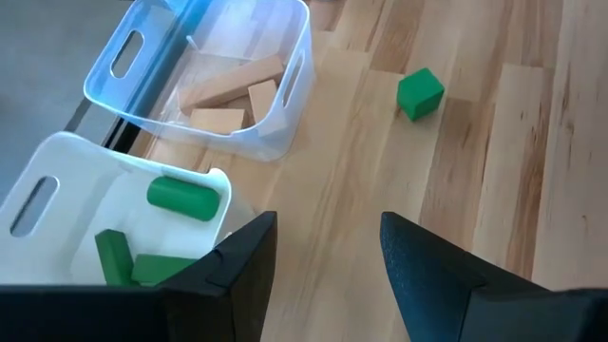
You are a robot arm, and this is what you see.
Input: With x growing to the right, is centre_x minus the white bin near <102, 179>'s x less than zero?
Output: no
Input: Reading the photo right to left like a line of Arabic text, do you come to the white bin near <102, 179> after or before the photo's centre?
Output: after
